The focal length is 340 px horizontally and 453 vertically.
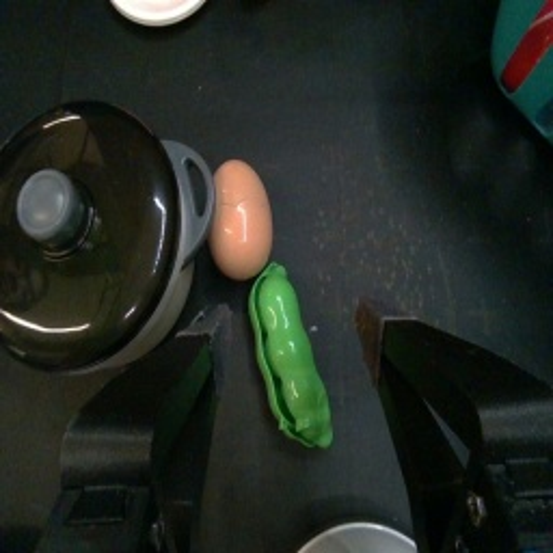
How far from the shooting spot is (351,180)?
0.841 feet

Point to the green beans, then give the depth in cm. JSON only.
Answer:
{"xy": [288, 357], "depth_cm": 19.9}

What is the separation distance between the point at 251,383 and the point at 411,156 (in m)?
0.175

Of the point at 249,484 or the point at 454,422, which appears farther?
the point at 249,484

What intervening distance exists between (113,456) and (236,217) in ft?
0.485

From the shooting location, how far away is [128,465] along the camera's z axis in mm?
70

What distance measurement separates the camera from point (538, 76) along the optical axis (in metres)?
0.214

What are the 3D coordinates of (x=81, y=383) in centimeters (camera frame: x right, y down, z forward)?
(-13.3, 5.4, 22.9)

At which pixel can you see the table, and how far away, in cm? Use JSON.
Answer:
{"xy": [411, 173], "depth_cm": 25.6}

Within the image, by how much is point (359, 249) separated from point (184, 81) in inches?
7.00

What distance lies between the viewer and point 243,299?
0.237m

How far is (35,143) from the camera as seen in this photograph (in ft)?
0.571

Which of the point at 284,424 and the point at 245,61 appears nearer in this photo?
the point at 284,424

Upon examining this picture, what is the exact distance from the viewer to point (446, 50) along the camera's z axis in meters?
0.280

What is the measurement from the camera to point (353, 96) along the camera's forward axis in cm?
27.4

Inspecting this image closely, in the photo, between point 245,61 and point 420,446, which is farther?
point 245,61

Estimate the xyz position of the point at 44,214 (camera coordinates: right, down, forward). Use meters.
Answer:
(-0.106, -0.021, 0.153)

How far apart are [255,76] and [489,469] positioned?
0.880 feet

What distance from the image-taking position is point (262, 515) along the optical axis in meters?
0.206
